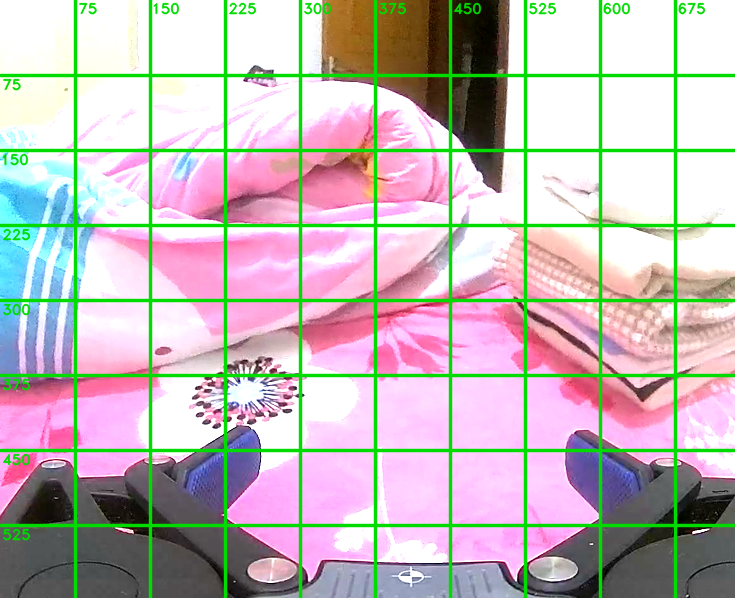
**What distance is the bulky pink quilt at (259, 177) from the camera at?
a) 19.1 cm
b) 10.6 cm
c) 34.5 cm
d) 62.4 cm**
d

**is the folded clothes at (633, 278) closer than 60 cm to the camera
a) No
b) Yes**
b

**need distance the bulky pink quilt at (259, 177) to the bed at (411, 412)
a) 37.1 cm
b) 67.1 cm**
a

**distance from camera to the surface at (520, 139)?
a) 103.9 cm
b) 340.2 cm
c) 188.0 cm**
c

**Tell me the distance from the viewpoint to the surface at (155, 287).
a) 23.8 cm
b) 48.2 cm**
b

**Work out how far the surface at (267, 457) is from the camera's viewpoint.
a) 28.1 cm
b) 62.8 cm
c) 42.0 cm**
c

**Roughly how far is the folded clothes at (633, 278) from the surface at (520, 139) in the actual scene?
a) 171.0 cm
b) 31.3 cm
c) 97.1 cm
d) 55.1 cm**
a

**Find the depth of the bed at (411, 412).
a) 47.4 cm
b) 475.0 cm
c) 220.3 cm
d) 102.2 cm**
a

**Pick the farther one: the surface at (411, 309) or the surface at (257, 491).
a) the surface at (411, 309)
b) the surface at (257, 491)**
a

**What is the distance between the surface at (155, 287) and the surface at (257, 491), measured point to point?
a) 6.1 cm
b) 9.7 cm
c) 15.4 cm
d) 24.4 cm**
d

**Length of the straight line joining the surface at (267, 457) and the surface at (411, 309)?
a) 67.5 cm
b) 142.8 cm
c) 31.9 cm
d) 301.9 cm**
c

